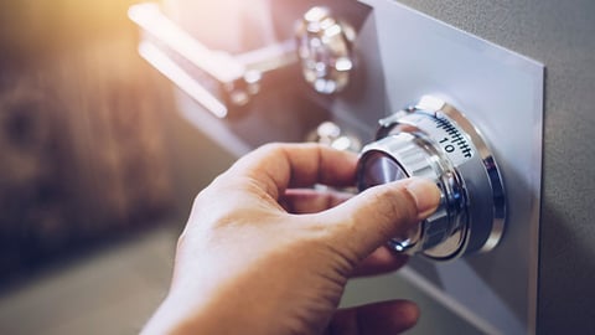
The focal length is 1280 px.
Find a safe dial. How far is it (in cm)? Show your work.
Pixel: (451, 173)
Edge pixels: (399, 111), (482, 251)
Size in the image = √((482 − 399)² + (251 − 111)²) = 163 px
Real size ≈ 7.8 cm
Distance = focal length × real size ÷ size in the image = 1280 × 7.8 ÷ 163 = 61.3 cm
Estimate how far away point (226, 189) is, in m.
0.64
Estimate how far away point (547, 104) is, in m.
0.55
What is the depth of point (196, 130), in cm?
91.0
